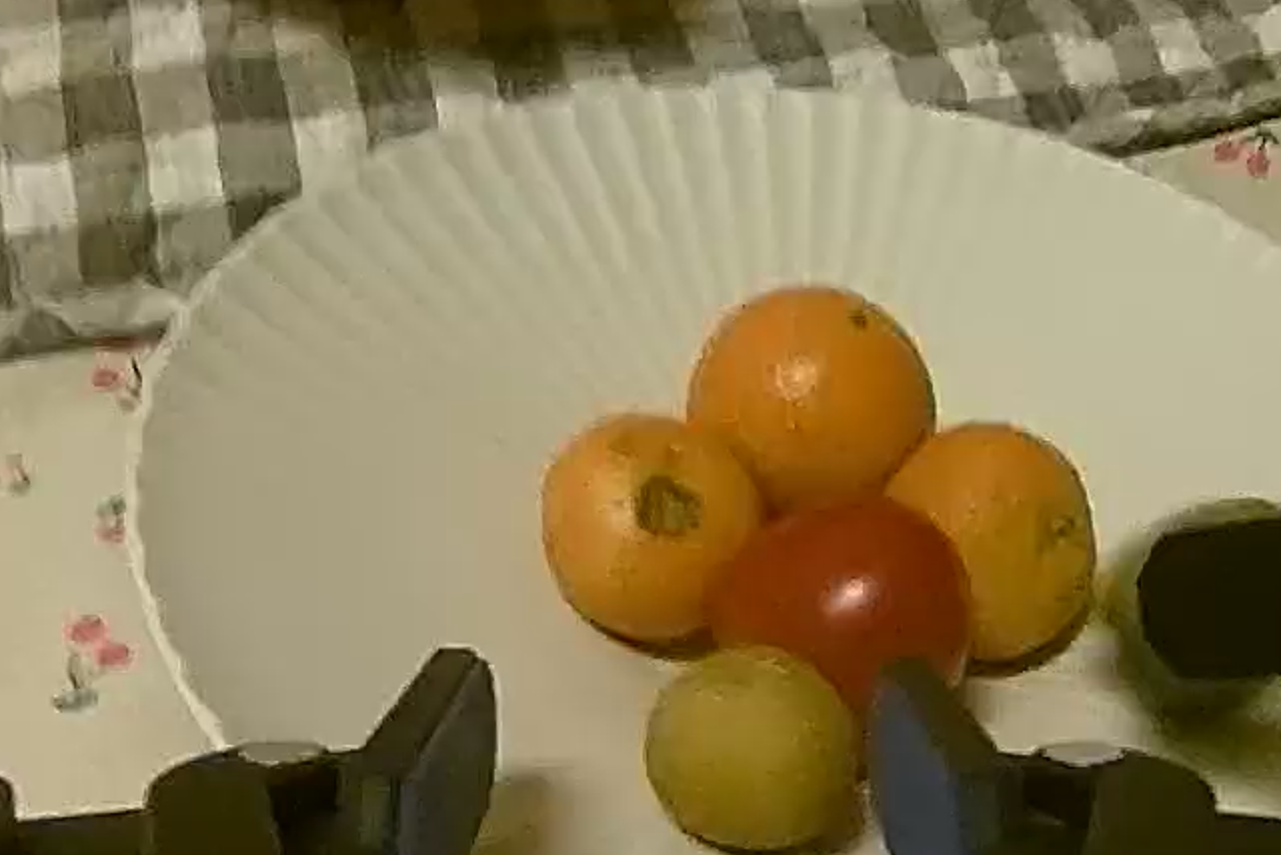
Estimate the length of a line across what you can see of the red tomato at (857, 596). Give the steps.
Actual size ~ 3.2 cm
Edge pixels: (751, 546), (965, 647)
Size in pixels = sqrt((965 - 751)**2 + (647 - 546)**2) = 237 px
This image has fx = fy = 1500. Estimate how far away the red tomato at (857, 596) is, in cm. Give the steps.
Depth = focal length * actual size / size in pixels = 1500 * 3.2 / 237 = 20.3 cm
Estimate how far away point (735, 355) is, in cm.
24.0
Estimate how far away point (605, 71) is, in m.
0.324
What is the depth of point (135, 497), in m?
0.191
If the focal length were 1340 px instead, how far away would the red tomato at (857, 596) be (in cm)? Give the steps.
Depth = focal length * actual size / size in pixels = 1340 * 3.2 / 237 = 18.1 cm
